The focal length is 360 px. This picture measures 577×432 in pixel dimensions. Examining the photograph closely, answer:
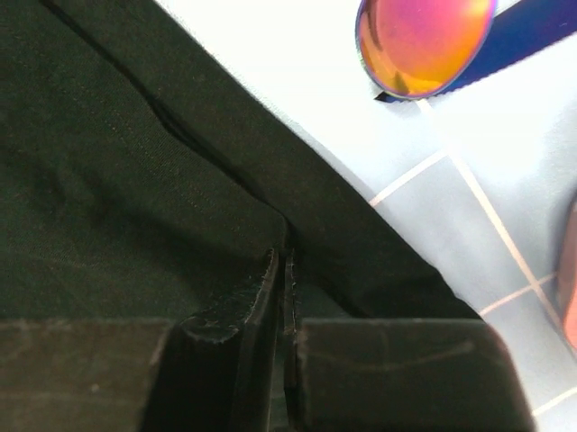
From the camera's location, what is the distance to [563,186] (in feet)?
0.462

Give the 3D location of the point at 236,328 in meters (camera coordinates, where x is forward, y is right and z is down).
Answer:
(0.070, -0.012, 0.023)

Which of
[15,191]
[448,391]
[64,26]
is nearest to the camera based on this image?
[448,391]

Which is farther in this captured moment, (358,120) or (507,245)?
(507,245)

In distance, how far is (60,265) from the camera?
15.1 centimetres

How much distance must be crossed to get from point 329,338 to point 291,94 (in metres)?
0.111

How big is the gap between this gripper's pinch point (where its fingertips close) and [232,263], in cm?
2.2

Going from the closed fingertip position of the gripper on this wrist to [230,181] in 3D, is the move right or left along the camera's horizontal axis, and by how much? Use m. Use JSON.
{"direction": "left", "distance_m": 0.020}

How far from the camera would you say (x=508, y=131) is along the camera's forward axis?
0.132m

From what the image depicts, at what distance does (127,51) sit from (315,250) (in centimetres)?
10.1

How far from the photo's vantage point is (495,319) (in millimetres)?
172

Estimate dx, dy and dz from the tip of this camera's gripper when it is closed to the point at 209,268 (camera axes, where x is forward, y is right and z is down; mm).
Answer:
(4, -32, 5)

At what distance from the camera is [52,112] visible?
12.6cm

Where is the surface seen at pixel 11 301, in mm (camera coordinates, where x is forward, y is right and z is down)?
(164, -133, 41)

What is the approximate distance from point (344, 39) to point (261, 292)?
0.088m

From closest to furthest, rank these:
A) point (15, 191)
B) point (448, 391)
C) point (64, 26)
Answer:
point (448, 391), point (64, 26), point (15, 191)

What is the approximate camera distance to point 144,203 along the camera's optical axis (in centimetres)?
14.1

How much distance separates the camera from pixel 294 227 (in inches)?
5.70

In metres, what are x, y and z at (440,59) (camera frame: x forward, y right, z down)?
(0.108, 0.045, -0.048)

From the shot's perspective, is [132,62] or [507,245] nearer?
[132,62]

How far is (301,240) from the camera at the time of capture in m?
0.147

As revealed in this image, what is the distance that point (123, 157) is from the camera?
13.3 centimetres

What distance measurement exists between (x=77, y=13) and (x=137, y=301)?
0.113m

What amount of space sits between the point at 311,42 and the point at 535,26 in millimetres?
74

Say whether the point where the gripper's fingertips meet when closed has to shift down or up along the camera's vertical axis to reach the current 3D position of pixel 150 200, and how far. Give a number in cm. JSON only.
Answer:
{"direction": "up", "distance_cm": 2.4}

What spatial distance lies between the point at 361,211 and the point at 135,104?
9.3cm

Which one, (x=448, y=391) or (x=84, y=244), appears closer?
(x=448, y=391)
